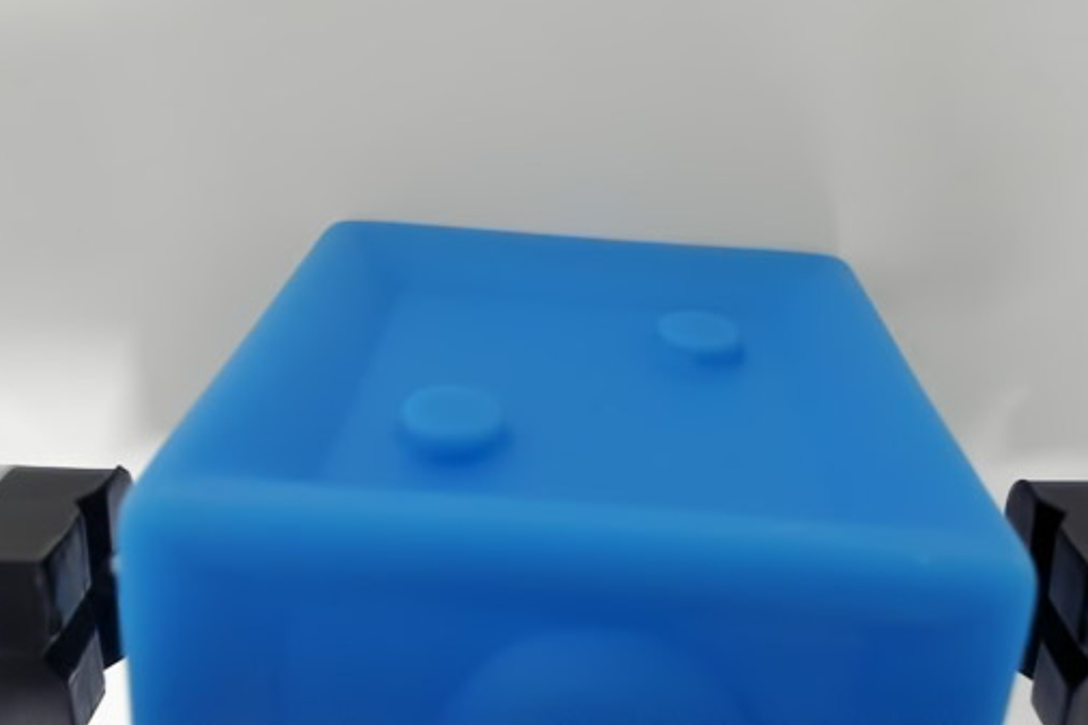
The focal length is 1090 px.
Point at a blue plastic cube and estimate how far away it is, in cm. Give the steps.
Position in the image: (502, 478)
Edge pixels: (147, 475), (972, 475)
Size in pixels = 972 - 147 = 825 px
Physical size: about 5.4 cm
Depth = focal length * physical size / size in pixels = 1090 * 5.4 / 825 = 7.1 cm
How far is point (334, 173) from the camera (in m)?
0.11
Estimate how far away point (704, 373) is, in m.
0.09
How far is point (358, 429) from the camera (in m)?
0.08
